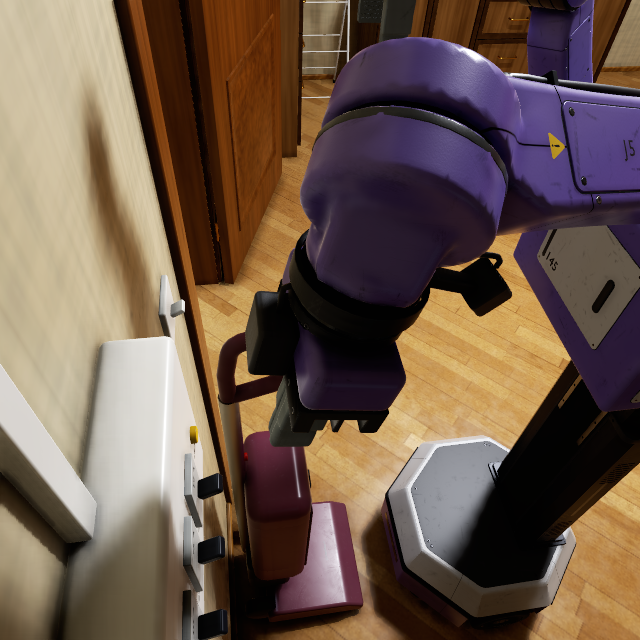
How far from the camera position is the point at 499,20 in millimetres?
3090

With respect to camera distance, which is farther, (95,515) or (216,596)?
(216,596)

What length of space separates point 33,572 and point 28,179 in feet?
0.72

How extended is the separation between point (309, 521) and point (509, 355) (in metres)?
1.32

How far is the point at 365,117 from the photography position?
187 mm

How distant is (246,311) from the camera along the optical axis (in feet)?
7.38

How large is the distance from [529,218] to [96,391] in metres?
0.32

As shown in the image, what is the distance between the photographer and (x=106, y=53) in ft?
1.80

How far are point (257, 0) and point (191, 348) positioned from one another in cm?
150.8

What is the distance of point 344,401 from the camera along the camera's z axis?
0.857 ft

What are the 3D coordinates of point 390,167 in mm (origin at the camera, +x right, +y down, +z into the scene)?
(23, -51, 177)

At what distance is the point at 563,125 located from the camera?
235 millimetres

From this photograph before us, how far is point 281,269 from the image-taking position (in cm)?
242.4

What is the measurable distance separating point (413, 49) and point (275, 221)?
2.50 m

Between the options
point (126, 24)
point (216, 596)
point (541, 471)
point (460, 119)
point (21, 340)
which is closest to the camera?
point (460, 119)

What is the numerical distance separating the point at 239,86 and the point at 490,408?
58.69 inches

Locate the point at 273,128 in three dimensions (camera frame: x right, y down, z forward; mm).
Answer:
(-220, -907, 2534)

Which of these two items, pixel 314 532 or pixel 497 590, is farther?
pixel 314 532

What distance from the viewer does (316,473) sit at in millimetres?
1792

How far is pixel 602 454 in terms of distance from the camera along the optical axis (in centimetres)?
106.0

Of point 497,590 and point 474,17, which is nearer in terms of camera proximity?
point 497,590

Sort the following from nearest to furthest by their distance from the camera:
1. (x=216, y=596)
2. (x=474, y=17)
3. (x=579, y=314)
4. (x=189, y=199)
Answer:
(x=579, y=314) < (x=216, y=596) < (x=189, y=199) < (x=474, y=17)

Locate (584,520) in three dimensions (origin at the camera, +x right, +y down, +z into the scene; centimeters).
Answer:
(85.4, 64.7, 172.7)
